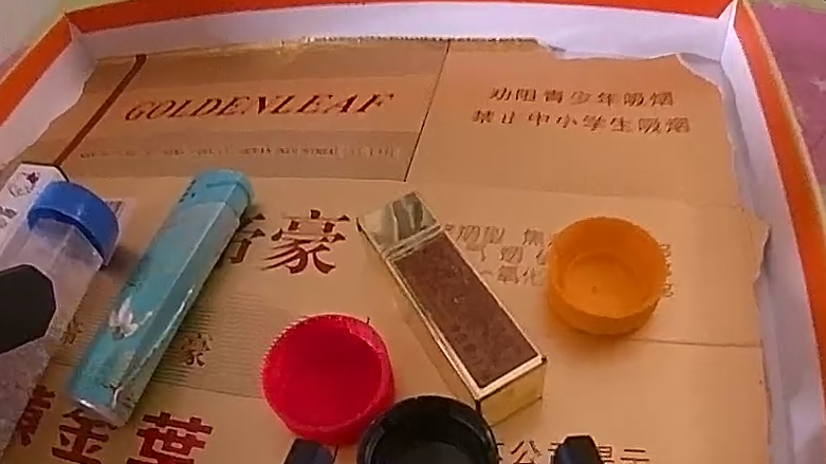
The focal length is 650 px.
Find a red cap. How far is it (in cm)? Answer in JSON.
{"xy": [329, 374], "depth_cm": 15.3}
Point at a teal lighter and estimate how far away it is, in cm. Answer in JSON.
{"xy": [165, 290], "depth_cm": 16.5}
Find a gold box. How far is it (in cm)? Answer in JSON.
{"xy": [456, 305], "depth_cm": 14.7}
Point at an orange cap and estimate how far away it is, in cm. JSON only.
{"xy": [609, 274], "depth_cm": 16.3}
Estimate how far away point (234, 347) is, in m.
0.168
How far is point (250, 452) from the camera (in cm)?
15.0
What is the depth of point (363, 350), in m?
0.154
